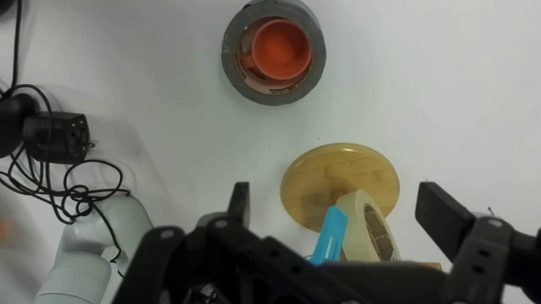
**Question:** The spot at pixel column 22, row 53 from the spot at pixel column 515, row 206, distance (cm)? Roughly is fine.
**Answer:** Somewhere around 68 cm.

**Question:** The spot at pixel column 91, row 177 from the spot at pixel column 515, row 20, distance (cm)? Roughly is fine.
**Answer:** Somewhere around 57 cm.

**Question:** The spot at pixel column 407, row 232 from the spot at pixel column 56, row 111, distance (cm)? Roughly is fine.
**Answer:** Somewhere around 54 cm.

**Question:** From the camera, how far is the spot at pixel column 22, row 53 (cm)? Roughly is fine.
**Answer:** That's 38 cm.

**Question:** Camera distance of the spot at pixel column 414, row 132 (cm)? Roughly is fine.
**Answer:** About 39 cm from the camera.

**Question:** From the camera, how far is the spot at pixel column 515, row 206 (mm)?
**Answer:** Close to 438 mm.

